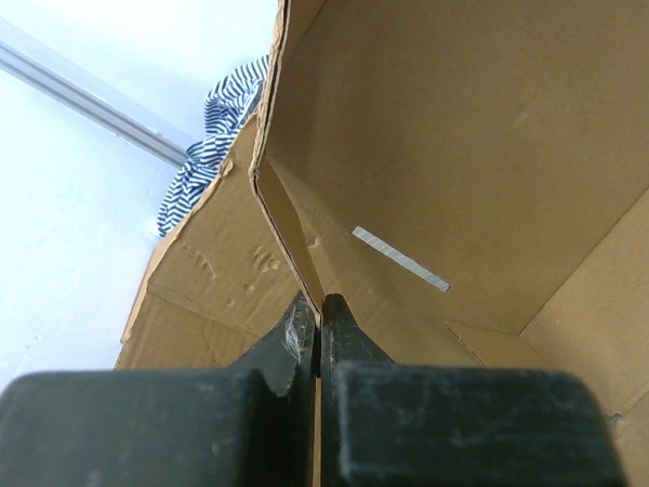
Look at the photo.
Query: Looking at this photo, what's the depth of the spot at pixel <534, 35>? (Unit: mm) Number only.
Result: 166
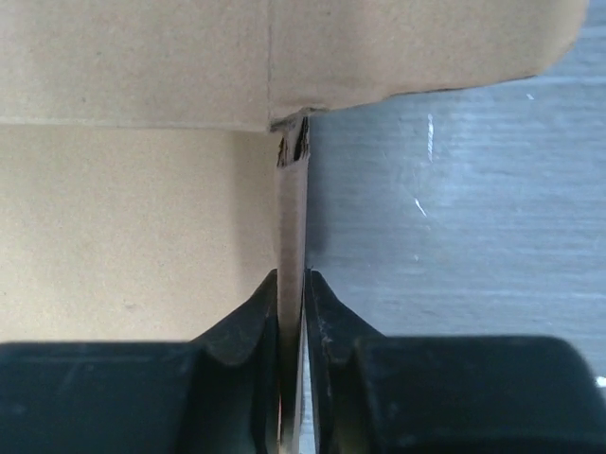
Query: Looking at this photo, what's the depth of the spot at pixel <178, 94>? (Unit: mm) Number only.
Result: 71
